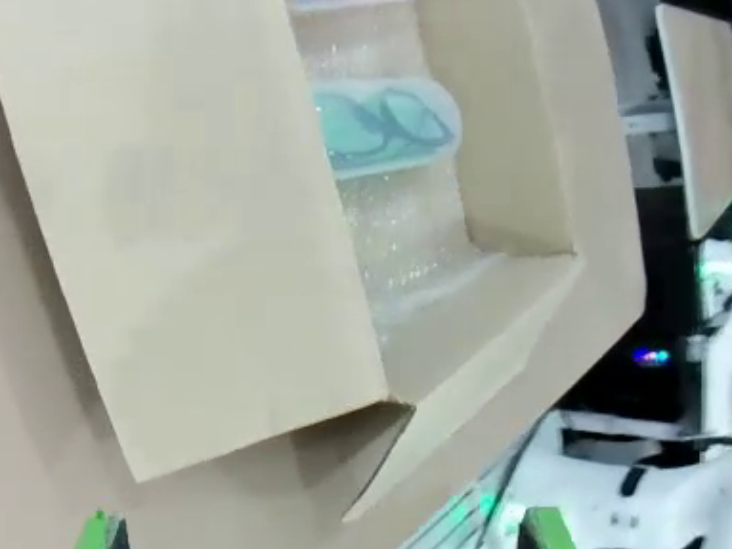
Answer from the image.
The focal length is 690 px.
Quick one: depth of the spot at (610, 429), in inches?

93.2 in

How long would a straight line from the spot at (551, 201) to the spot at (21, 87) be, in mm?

390 mm

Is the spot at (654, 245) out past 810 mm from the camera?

yes

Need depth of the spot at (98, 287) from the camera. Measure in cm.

28.4 cm

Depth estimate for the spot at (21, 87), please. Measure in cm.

26.2 cm

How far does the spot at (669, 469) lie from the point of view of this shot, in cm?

82.1 cm

